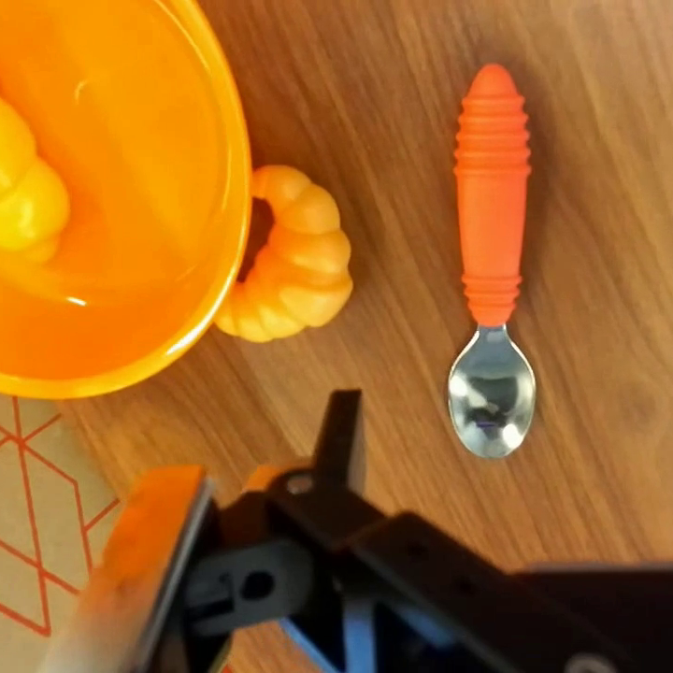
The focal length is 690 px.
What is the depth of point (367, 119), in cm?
23.5
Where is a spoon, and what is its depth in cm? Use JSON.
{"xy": [492, 262], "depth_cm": 22.6}
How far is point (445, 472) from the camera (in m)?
0.280
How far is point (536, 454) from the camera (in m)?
0.273
